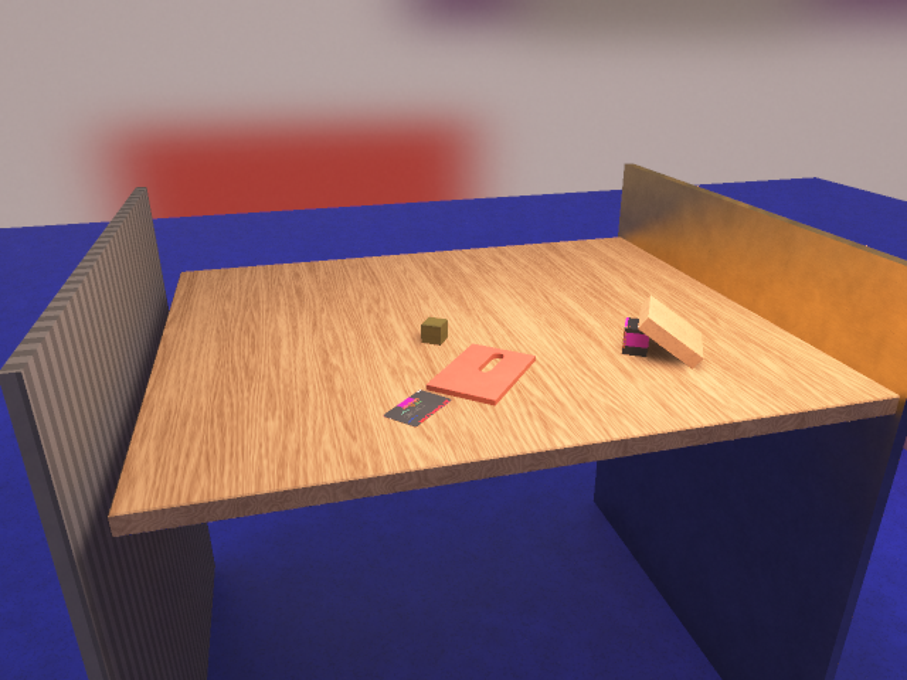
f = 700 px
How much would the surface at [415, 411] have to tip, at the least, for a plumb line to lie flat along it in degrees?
90
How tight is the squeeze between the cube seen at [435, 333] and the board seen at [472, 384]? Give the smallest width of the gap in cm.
5
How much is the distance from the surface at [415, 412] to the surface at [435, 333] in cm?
22
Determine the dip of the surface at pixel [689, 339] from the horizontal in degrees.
33
